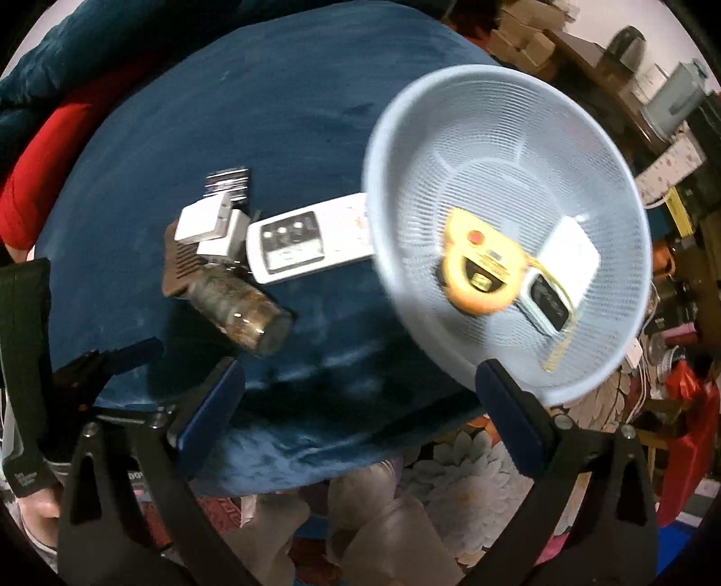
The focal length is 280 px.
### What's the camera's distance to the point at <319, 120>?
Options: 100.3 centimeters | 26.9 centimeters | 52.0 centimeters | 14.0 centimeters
26.9 centimeters

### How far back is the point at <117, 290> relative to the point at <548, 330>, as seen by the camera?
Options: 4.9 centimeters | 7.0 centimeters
7.0 centimeters

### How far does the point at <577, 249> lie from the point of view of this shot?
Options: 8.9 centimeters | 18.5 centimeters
18.5 centimeters

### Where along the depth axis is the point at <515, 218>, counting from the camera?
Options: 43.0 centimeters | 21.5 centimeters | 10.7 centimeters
21.5 centimeters

